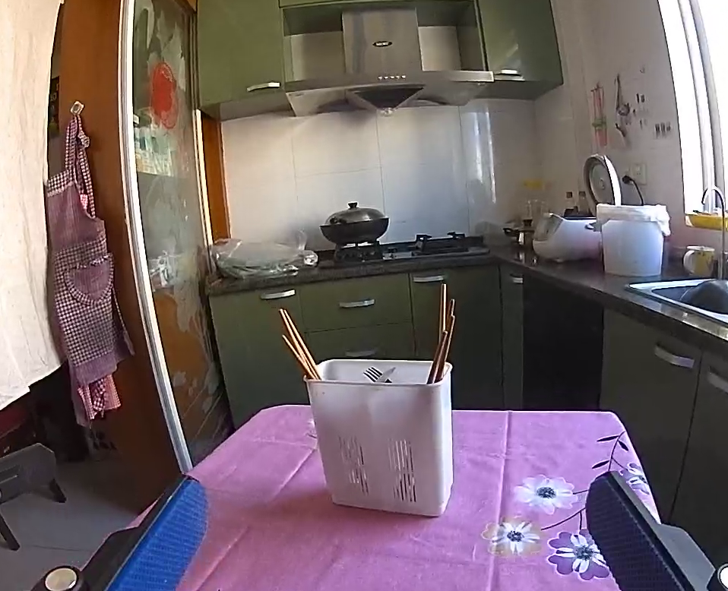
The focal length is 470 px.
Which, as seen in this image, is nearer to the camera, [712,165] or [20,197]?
[20,197]

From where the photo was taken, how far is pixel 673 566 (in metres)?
0.062

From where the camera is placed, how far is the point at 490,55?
1983 millimetres

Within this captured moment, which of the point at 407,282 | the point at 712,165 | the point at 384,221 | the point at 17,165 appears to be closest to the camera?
the point at 17,165

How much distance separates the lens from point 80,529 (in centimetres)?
147.9

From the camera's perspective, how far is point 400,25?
2026 millimetres

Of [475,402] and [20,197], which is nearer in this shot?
[20,197]

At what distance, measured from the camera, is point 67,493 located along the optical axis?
68.81 inches

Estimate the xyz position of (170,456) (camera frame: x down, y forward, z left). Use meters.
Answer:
(0.548, 1.481, 0.690)

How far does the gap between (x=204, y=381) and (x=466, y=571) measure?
65.92 inches

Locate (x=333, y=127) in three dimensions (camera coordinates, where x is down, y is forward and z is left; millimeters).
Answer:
(-905, 2399, 170)

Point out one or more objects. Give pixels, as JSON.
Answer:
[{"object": "fork", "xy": [372, 374]}]

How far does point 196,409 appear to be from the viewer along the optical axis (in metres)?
1.715

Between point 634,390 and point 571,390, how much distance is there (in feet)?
1.289

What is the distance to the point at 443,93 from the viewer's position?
7.064 feet

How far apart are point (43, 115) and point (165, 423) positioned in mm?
1164

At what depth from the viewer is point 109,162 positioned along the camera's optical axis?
4.349ft

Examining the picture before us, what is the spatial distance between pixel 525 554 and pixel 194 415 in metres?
1.562
